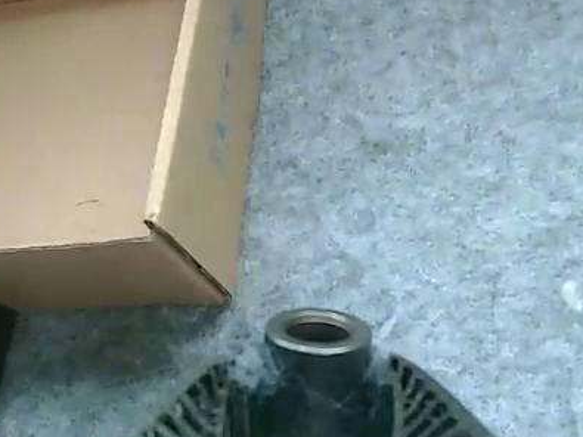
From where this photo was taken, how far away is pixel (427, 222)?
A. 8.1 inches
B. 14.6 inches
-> A
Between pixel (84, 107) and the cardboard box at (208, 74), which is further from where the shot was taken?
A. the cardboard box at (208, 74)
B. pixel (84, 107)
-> B
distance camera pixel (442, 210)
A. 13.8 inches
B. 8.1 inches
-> B
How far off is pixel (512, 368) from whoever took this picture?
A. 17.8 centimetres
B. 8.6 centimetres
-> A
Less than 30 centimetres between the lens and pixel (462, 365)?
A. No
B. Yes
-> B
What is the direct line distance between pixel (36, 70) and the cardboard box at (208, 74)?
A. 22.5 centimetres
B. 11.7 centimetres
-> B
